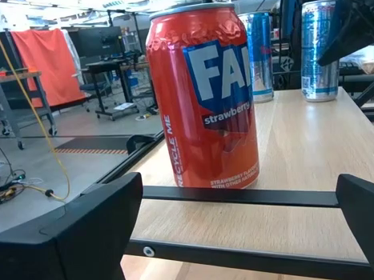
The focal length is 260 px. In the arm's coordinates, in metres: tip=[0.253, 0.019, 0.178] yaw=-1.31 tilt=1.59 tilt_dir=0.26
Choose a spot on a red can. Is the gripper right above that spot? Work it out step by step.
Red can: at (202, 97)
Spot straight below the gripper: (249, 270)
Offset right in the image ≈ -0.015 m
Offset up in the image ≈ 0.055 m
Image right, in the arm's axes = (cos(yaw), sin(yaw)) = (cos(-1.31), sin(-1.31)) = (0.258, -0.966)
Image up, in the arm's axes = (-sin(yaw), cos(yaw)) = (0.966, 0.258)
Move = offset right × image right + offset up × image up = -0.015 × (0.258, -0.966) + 0.055 × (0.966, 0.258) = (0.049, 0.029) m
New position = tip + move = (0.253, 0.019) + (0.049, 0.029) = (0.302, 0.048) m
Length of the move = √(0.049² + 0.029²) = 0.057 m
Lined up (within 0.02 m)? 0.057 ≥ 0.02, so no
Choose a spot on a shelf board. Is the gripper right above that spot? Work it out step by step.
Shelf board: at (319, 135)
Spot straight below the gripper: (249, 270)
Offset right in the image ≈ 0.092 m
Offset up in the image ≈ 0.159 m
Image right, in the arm's axes = (cos(yaw), sin(yaw)) = (cos(-1.31), sin(-1.31)) = (0.258, -0.966)
Image up, in the arm's axes = (-sin(yaw), cos(yaw)) = (0.966, 0.258)
Move = offset right × image right + offset up × image up = 0.092 × (0.258, -0.966) + 0.159 × (0.966, 0.258) = (0.177, -0.048) m
New position = tip + move = (0.253, 0.019) + (0.177, -0.048) = (0.430, -0.029) m
Length of the move = √(0.177² + (-0.048)²) = 0.183 m
Lined up (within 0.02 m)? 0.183 ≥ 0.02, so no
